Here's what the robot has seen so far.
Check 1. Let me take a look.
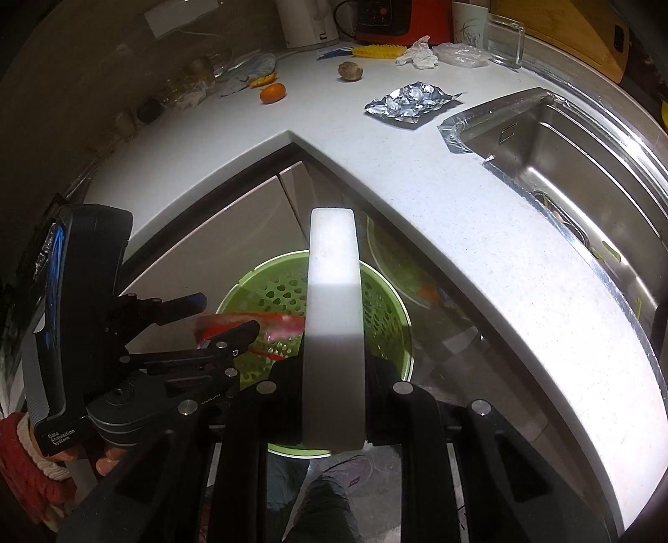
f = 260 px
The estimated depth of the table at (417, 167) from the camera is 18.5 cm.
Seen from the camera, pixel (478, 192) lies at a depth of 16.4 cm.
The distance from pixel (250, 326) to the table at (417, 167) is 17.7 cm.
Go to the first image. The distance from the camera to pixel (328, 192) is 30.7 cm.
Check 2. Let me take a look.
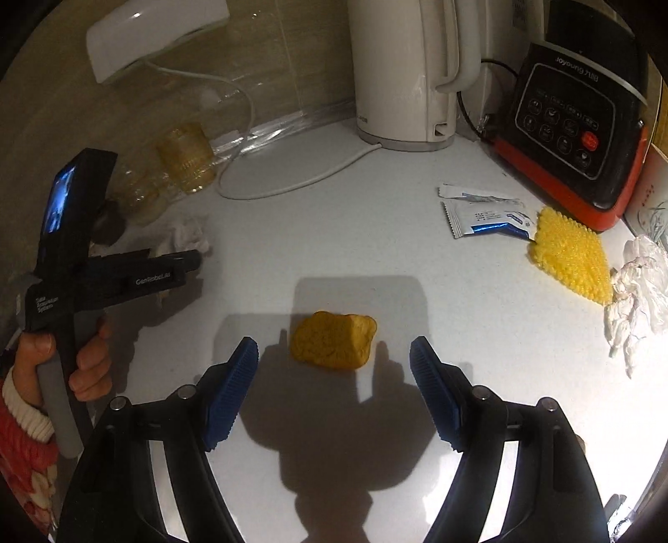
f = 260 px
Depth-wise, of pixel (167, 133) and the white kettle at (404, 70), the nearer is the white kettle at (404, 70).
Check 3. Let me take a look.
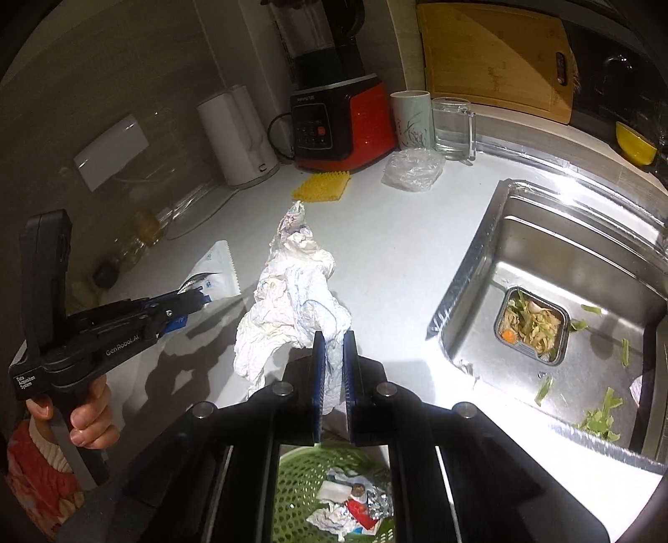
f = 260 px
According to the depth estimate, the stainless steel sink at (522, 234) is 41.2 cm from the camera.
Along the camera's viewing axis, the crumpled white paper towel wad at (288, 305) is 13.3 cm out.
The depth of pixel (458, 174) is 41.3 cm.
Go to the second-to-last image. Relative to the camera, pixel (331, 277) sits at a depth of 19.9 cm.
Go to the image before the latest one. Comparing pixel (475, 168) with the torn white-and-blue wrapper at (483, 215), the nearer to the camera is the torn white-and-blue wrapper at (483, 215).
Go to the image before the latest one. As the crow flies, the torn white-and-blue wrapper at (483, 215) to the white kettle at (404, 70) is 18.5 cm.
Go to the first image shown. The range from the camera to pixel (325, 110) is 25.6 cm.
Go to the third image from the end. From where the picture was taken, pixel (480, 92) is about 24.6 cm away.
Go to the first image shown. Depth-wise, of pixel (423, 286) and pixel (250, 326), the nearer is pixel (250, 326).
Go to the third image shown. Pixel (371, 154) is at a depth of 48.5 cm.
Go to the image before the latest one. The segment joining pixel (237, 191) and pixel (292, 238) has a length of 13.1 cm.
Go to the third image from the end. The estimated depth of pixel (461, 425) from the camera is 6.5 cm.
